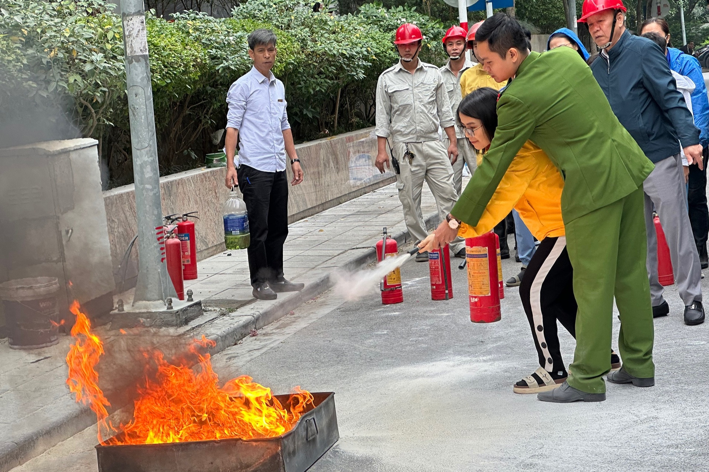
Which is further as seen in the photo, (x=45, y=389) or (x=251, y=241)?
(x=251, y=241)

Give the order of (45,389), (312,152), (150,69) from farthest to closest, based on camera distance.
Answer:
1. (312,152)
2. (150,69)
3. (45,389)

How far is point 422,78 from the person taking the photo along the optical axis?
8.56 metres

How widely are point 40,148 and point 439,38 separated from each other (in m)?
11.4

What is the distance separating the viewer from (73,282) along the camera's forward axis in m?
6.75

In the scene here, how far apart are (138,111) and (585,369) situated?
12.8 feet

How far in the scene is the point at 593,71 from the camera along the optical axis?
5.92m

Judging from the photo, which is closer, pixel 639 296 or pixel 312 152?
pixel 639 296

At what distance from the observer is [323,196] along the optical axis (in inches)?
498

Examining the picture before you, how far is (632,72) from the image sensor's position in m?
5.65

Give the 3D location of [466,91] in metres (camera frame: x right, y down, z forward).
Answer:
(1.06, -1.37, 8.29)

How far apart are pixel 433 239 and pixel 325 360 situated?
178 centimetres

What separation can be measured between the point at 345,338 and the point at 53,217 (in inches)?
94.0

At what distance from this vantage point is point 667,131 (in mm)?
5781

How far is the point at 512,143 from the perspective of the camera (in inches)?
166

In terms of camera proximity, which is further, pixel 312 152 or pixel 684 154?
pixel 312 152

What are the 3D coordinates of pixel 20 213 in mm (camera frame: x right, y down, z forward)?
(-2463, -164, 6445)

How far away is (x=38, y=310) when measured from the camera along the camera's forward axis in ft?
20.3

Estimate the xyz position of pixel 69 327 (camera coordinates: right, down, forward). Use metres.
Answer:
(-2.14, 0.68, 6.54)

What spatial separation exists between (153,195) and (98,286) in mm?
906

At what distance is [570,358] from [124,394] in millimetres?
2646

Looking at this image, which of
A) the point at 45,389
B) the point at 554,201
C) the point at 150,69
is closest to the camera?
the point at 554,201

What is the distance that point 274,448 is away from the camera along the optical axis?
359 centimetres
